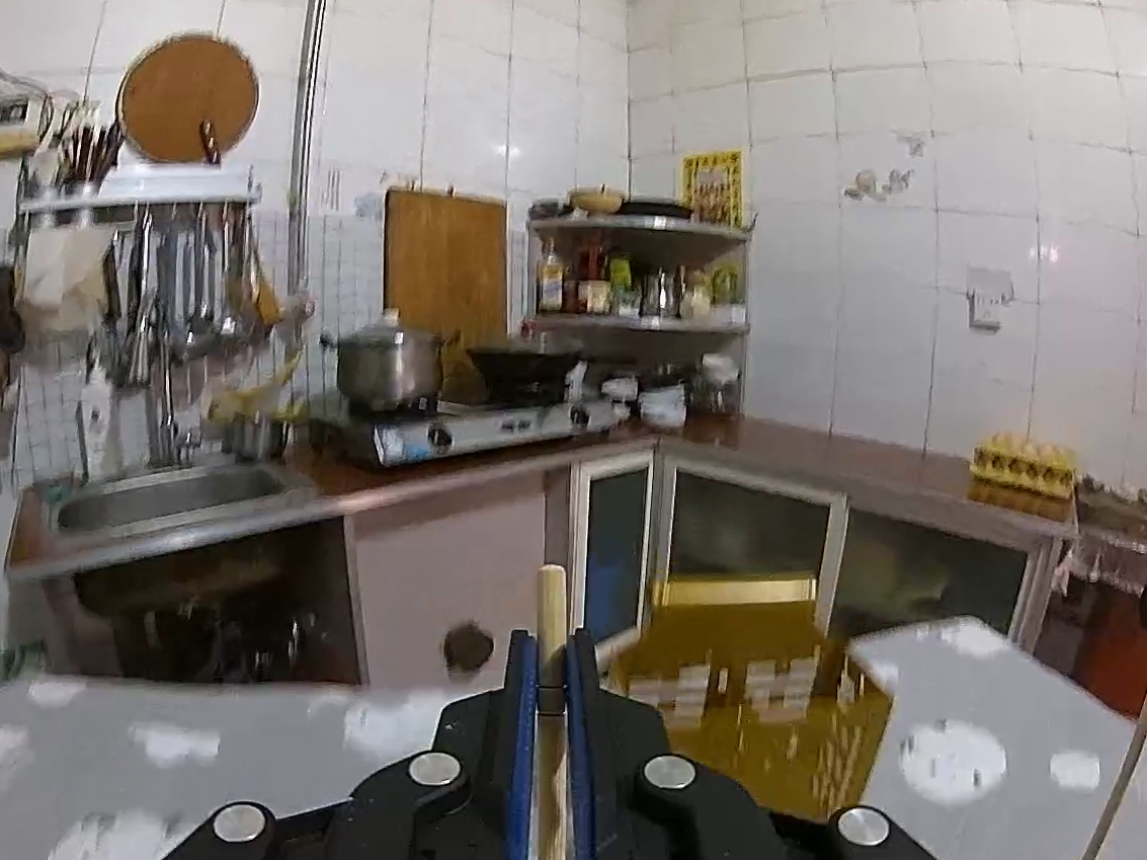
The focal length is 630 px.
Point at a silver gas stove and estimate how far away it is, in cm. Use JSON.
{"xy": [449, 430], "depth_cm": 130.0}
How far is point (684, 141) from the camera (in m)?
2.04
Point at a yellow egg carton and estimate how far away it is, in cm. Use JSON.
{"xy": [1006, 461], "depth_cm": 126.4}
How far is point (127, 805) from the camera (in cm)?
32.2
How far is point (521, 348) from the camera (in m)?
1.54
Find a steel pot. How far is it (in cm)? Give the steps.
Pixel: (388, 365)
Endpoints: (337, 380), (442, 348)
Apparent span = √((442 - 337)² + (380 - 348)²) = 110 px
Actual span ≈ 24.6 cm
Distance from the camera = focal length · actual span / apparent span = 630 · 24.6 / 110 = 140.9 cm
